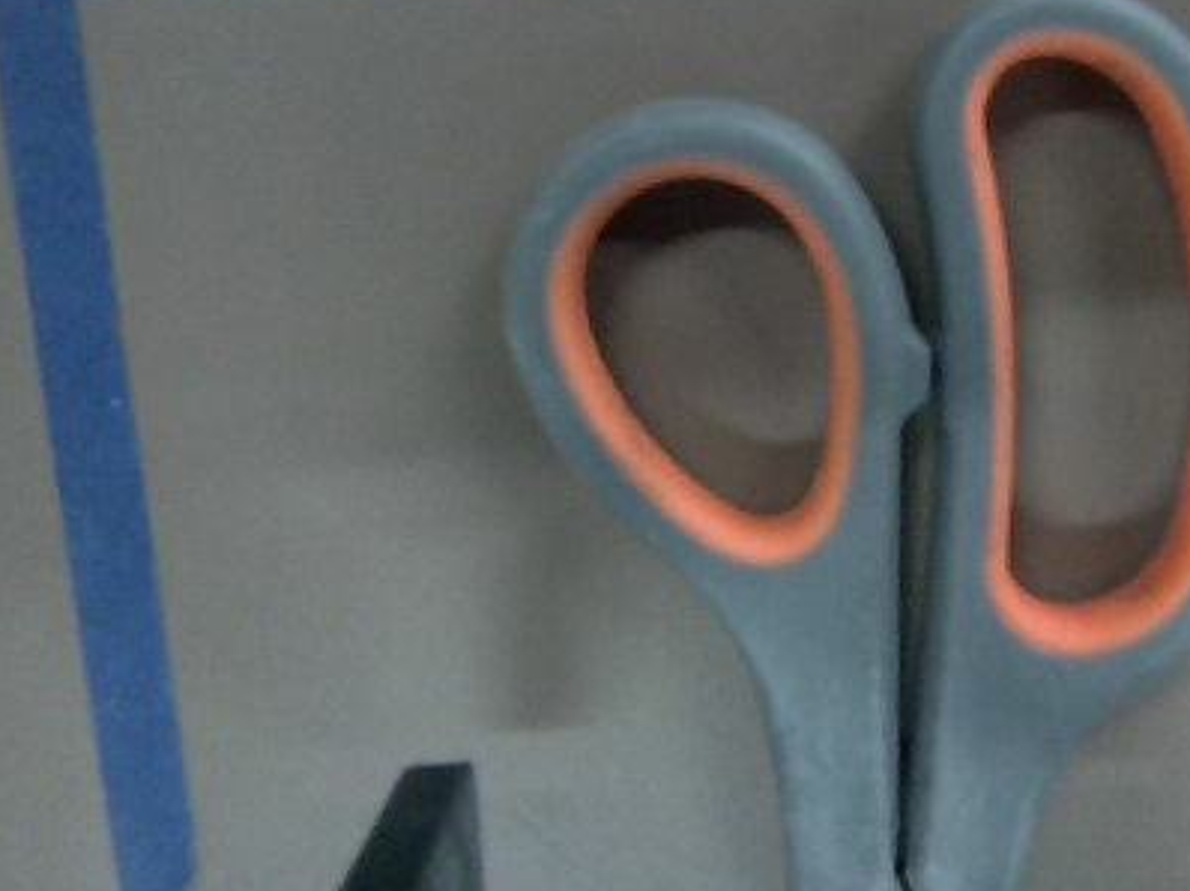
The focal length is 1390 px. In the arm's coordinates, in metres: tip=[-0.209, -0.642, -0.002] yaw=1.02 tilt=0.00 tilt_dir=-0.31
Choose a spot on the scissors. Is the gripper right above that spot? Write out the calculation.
Scissors: at (862, 686)
Going straight down, the gripper lands at: (866, 800)
Offset right in the picture ≈ -0.001 m
Offset up in the picture ≈ 0.018 m
Picture right, in the arm's axes = (cos(yaw), sin(yaw)) = (cos(1.02), sin(1.02)) = (0.523, 0.852)
Picture up, in the arm's axes = (-sin(yaw), cos(yaw)) = (-0.852, 0.523)
Move = offset right * picture right + offset up * picture up = -0.001 * (0.523, 0.852) + 0.018 * (-0.852, 0.523) = (-0.016, 0.009) m
New position = tip + move = (-0.209, -0.642) + (-0.016, 0.009) = (-0.225, -0.633) m
Length of the move = sqrt((-0.016)^2 + 0.009^2) = 0.018 m
Lined up (within 0.02 m)? 0.018 < 0.02, so yes
